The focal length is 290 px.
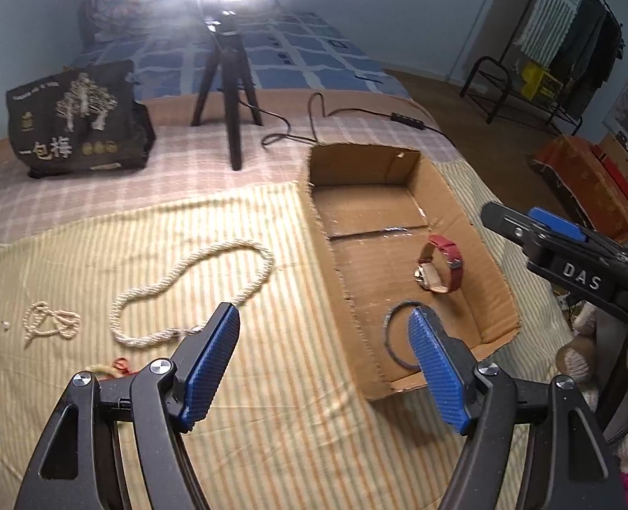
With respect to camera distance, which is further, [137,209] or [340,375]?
[137,209]

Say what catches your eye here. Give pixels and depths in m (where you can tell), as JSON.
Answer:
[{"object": "thick pearl necklace", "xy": [192, 286]}, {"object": "red-strapped watch", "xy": [440, 263]}, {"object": "red-corded bracelet", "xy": [111, 366]}, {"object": "black printed bag", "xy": [72, 121]}, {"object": "open cardboard box", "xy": [476, 237], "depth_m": 0.284}, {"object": "thin metal bangle", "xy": [393, 334]}]

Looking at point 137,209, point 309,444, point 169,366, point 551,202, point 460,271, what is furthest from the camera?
point 551,202

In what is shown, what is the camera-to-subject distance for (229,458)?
0.18 m

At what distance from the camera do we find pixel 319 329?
0.26 meters

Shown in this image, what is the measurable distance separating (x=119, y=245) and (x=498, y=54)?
2.51m

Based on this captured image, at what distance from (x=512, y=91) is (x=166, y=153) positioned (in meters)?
2.00

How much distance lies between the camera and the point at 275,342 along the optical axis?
244mm

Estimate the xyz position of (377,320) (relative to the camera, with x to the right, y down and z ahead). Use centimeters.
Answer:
(6.0, 6.3, 26.8)

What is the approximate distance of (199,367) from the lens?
8.0 cm

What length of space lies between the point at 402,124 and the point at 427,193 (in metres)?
0.23

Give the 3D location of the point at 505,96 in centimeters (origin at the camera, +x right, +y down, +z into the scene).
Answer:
(112.7, -90.9, 125.2)

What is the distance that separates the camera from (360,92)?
0.54 meters

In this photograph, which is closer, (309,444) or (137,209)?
(309,444)

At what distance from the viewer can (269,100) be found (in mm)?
457

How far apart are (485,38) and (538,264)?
89.47 inches

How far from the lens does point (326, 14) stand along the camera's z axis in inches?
46.32

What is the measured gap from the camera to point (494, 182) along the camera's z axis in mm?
1087
